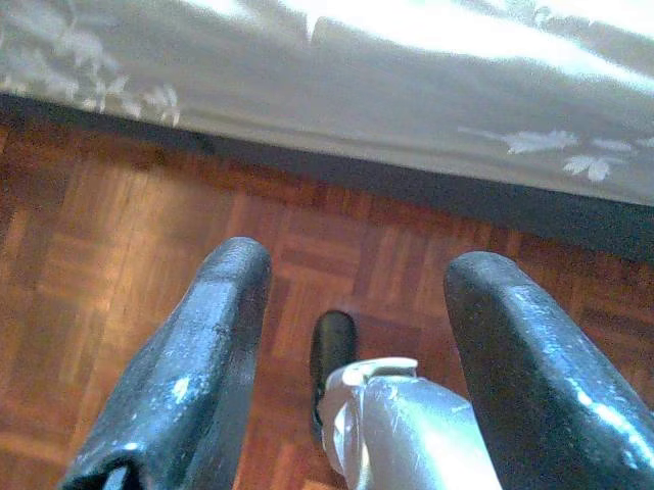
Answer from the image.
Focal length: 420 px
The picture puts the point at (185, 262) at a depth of 69.2 centimeters.
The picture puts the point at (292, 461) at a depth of 66.4 centimeters.
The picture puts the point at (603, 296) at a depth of 66.6 centimeters.
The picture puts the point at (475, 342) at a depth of 8.7 centimeters.
